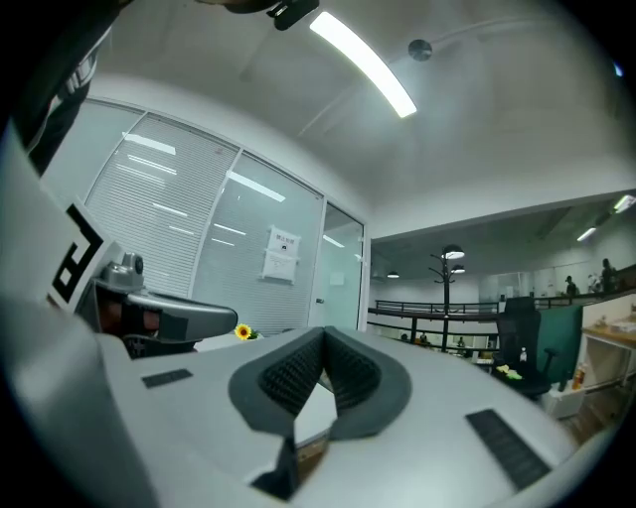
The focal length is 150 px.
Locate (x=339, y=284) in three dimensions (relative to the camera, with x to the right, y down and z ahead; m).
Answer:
(0.197, 0.431, 2.002)

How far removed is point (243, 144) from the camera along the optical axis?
121.7cm

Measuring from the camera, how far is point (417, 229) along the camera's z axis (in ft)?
6.521

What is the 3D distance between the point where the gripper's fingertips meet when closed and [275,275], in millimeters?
1307

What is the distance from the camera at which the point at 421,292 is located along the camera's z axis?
15.115 ft

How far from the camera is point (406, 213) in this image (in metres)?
2.166

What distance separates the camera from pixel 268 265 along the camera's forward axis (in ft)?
4.239

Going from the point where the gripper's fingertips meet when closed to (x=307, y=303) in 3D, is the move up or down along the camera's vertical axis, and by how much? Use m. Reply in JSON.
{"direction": "down", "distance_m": 0.480}

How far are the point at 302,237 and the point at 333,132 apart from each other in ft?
5.690

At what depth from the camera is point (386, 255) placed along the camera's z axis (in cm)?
519.5

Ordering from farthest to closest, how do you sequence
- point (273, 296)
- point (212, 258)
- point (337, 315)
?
point (337, 315) → point (273, 296) → point (212, 258)

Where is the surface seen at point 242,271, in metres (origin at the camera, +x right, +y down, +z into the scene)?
(-0.676, 0.155, 1.141)

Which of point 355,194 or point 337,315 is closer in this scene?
point 337,315

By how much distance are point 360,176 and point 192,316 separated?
120.07 inches

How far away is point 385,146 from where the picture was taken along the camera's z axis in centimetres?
215.3

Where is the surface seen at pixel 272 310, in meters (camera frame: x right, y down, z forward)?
(-0.471, 0.521, 1.264)

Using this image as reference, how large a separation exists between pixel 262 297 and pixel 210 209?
856 millimetres

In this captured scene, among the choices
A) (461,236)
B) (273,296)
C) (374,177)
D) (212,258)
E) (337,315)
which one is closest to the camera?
(212,258)

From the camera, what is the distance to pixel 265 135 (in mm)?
1392

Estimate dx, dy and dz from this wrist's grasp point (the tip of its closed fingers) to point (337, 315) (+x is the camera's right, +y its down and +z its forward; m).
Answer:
(0.173, 0.778, 1.792)

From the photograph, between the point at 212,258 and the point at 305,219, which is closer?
the point at 212,258

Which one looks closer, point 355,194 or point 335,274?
point 335,274

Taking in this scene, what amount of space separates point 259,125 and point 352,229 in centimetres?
191.5

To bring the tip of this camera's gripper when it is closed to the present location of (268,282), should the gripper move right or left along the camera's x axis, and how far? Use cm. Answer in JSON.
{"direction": "left", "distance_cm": 49.5}

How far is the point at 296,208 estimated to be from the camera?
5.218ft

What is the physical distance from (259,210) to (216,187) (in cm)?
44.0

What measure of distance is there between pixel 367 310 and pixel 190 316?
239.4 centimetres
